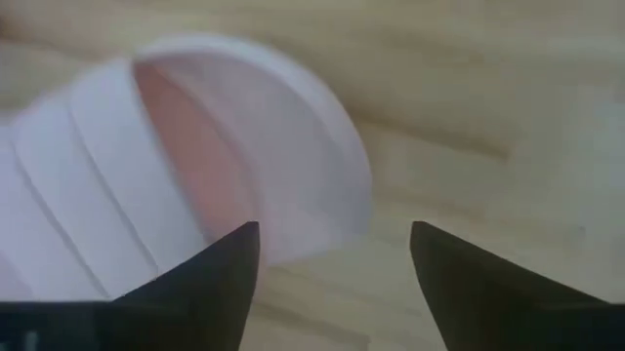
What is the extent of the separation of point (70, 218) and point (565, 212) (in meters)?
0.19

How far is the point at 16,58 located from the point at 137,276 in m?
0.14

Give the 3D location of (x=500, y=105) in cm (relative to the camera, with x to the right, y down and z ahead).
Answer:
(7.0, -2.7, 11.5)

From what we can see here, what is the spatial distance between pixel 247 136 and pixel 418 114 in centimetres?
7.4

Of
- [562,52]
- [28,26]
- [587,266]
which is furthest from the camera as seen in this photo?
[28,26]

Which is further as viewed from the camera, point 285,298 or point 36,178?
point 285,298

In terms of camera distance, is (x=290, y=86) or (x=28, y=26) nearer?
(x=290, y=86)

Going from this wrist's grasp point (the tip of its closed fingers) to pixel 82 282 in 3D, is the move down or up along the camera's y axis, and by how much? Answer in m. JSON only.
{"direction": "down", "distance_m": 0.025}

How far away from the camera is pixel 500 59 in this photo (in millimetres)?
110

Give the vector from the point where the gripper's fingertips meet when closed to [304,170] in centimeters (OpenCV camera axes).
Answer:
(-1.3, -2.2, 3.4)

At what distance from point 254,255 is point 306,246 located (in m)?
0.07

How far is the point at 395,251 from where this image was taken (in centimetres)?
14.9

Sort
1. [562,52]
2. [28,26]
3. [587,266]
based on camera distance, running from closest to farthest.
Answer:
[562,52] < [587,266] < [28,26]

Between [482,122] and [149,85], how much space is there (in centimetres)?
13.7

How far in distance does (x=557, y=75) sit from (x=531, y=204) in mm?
49

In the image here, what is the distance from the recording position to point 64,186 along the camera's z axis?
0.12 metres

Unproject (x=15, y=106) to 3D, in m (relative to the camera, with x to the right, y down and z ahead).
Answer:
(-0.165, -0.040, 0.175)

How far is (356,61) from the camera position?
4.77 inches

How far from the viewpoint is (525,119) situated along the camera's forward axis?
115 mm

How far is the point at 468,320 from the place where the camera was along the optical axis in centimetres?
7.5

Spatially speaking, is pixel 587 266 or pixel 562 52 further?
pixel 587 266

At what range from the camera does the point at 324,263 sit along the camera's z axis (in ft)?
0.53

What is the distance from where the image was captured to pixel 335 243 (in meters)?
0.15

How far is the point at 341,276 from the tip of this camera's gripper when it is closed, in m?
0.06

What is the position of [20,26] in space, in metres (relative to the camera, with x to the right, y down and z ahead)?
(-0.142, -0.074, 0.153)

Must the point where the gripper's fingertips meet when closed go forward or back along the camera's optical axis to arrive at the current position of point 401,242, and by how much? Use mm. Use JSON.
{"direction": "forward", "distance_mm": 37}

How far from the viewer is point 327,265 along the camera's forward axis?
0.16 m
